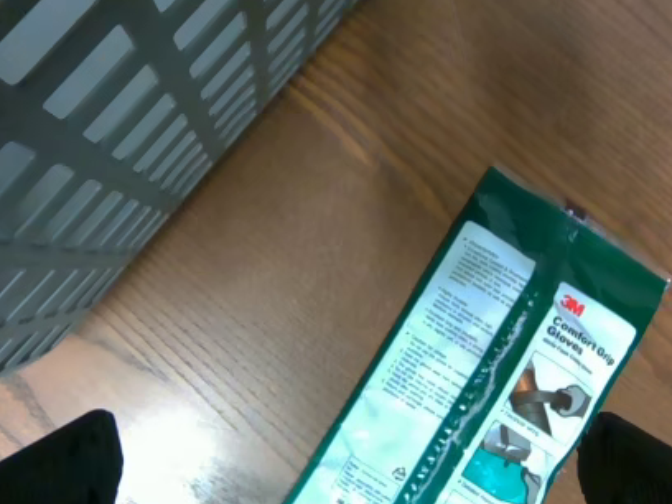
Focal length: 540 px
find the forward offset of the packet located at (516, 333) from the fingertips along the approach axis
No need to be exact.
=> Looks like 20 centimetres.
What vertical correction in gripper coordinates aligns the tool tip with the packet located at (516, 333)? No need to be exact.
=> Shift 12 centimetres down.
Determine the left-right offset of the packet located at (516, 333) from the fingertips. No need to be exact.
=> About 10 centimetres to the right.
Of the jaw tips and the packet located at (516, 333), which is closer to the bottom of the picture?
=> The jaw tips are closer to the bottom edge than the packet located at (516, 333).
